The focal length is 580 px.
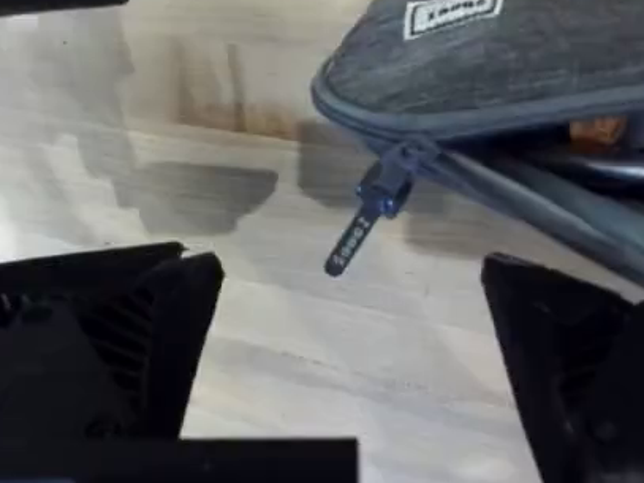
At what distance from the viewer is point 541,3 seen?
194mm

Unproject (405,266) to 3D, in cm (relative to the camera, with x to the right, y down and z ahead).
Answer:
(4.5, 1.4, 31.0)

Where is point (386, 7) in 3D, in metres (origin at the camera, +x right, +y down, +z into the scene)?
(0.026, -0.095, 0.231)

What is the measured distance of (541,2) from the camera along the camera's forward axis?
0.195 m

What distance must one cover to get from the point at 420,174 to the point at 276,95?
128 mm

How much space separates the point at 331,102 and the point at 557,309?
0.106 metres

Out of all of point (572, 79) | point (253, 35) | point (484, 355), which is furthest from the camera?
point (484, 355)

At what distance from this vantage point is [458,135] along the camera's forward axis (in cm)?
17.8

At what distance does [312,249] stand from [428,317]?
74 mm

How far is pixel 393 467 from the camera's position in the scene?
371 millimetres

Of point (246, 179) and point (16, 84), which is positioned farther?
point (16, 84)

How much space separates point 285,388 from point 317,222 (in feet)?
0.398

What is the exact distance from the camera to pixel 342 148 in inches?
11.62

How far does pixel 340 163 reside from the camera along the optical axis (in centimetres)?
29.9

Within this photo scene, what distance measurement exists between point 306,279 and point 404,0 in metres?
0.166

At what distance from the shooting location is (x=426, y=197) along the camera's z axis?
29.0cm

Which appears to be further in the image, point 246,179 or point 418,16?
point 246,179

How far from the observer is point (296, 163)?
30.8 cm

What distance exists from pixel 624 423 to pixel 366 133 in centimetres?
11.8

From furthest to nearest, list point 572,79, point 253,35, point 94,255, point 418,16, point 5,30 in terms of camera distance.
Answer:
1. point 5,30
2. point 253,35
3. point 94,255
4. point 418,16
5. point 572,79

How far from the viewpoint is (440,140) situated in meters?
0.181

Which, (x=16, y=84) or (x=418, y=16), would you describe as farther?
(x=16, y=84)

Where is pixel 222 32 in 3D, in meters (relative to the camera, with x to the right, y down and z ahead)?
(-0.050, -0.106, 0.293)
